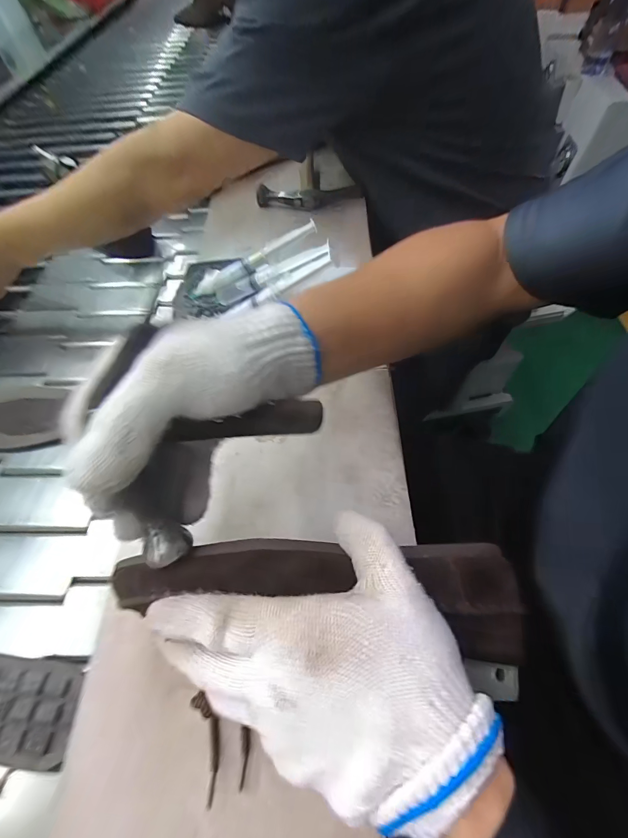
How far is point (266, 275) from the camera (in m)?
0.35
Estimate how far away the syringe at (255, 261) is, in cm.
38.9
